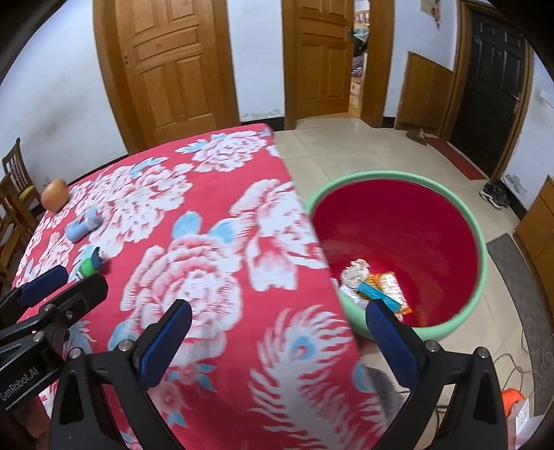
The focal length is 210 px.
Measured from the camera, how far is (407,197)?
0.279m

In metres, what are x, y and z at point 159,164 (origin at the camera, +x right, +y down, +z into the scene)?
(-0.191, -0.123, 0.288)

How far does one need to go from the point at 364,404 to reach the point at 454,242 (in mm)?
257

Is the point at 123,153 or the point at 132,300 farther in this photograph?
the point at 123,153

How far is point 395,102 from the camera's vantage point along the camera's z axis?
1.482m

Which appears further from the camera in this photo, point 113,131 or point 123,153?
point 123,153

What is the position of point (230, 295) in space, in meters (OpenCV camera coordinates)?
(-0.035, 0.040, 0.150)

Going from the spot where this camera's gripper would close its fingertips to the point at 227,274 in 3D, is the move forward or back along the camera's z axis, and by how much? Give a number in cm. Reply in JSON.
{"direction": "forward", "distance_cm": 3.2}

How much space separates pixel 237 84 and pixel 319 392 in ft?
5.427

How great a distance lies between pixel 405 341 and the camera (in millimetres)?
68

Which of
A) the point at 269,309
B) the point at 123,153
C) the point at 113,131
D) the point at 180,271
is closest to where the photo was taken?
the point at 269,309

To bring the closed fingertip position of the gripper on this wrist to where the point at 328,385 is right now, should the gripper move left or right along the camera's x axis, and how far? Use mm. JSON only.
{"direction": "right", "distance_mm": 30}

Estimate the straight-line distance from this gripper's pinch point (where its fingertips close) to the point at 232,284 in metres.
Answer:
0.044

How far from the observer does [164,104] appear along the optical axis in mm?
1288

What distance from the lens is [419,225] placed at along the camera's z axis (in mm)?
289

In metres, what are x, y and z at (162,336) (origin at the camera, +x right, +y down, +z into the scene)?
(-0.049, 0.041, 0.075)

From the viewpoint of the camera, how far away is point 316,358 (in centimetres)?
11.9

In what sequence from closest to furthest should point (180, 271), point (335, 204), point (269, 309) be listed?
point (269, 309) < point (180, 271) < point (335, 204)

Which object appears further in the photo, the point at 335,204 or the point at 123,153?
the point at 123,153

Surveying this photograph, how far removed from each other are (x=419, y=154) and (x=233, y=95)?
1.552m

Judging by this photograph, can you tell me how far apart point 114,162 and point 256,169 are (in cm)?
184.5

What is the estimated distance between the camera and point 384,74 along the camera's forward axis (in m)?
1.247

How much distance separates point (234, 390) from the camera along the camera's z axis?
0.350 ft

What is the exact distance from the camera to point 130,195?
239 mm

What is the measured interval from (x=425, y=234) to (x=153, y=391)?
0.394m

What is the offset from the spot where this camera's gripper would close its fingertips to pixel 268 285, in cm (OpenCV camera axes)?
(-0.8, -0.3, 2.5)

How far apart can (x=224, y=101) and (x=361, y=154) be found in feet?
3.767
